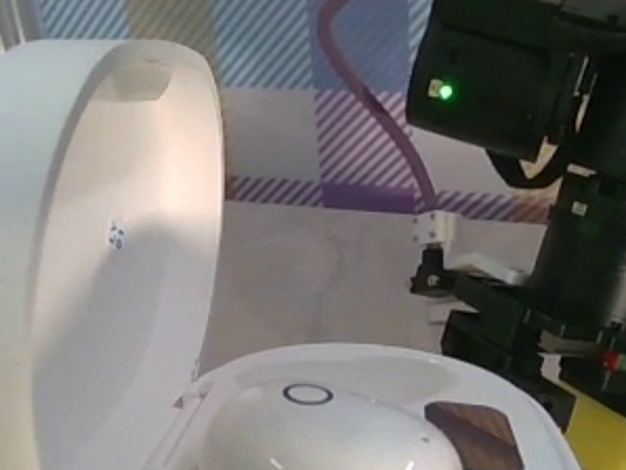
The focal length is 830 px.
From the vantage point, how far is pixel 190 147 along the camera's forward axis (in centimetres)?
9.0

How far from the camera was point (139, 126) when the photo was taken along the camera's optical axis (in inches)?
3.22

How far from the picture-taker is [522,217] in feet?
2.34

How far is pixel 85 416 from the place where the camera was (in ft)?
0.25

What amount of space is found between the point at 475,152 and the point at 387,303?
21.2 cm

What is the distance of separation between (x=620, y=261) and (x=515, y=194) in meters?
0.40

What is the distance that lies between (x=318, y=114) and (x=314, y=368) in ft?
2.16

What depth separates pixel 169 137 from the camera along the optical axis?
8.6cm

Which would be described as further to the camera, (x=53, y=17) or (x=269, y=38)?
(x=53, y=17)

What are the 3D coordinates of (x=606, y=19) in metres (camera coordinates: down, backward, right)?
(-0.080, -0.298, 0.109)

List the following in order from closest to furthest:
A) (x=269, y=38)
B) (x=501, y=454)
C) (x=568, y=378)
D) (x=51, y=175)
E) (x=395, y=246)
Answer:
1. (x=51, y=175)
2. (x=501, y=454)
3. (x=568, y=378)
4. (x=395, y=246)
5. (x=269, y=38)

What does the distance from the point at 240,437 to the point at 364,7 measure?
638 mm

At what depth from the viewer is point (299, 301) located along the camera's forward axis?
0.56 metres

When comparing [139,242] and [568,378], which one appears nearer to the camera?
[139,242]

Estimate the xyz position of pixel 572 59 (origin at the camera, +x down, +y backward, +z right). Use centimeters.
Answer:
(-6.7, -31.0, 9.9)

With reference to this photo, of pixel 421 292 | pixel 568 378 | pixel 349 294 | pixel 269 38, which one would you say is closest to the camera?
pixel 568 378

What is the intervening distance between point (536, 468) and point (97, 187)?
4.6 cm

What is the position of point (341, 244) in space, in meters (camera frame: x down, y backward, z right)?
(0.007, -0.622, 0.022)

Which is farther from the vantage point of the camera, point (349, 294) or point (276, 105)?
point (276, 105)

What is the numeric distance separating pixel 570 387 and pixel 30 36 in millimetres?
634

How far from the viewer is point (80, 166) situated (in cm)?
7.2

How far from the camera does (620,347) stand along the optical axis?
30.7 cm

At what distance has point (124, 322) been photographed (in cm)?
8.6
